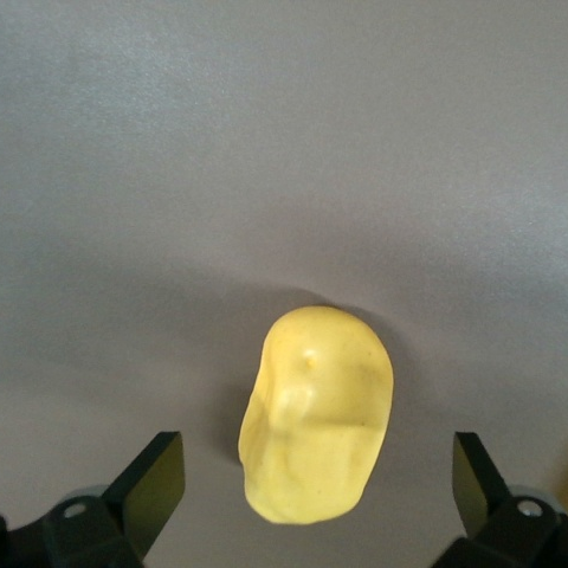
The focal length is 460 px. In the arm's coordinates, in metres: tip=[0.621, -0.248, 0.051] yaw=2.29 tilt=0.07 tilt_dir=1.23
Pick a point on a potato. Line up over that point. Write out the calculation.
Potato: at (318, 428)
Going straight down, the gripper lands at: (320, 440)
Gap right in the image ≈ 0.000 m
Gap up in the image ≈ 0.006 m
Image right, in the arm's axes = (cos(yaw), sin(yaw)) = (cos(2.29), sin(2.29)) = (-0.659, 0.752)
Image up, in the arm's axes = (-sin(yaw), cos(yaw)) = (-0.752, -0.659)
Move = gap right × image right + gap up × image up = 0.000 × (-0.659, 0.752) + 0.006 × (-0.752, -0.659) = (-0.005, -0.004) m
New position = tip + move = (0.621, -0.248) + (-0.005, -0.004) = (0.616, -0.252) m
Distance to move = √((-0.005)² + (-0.004)²) = 0.006 m
Lined up before moving (within 0.02 m)? 0.006 < 0.02, so yes
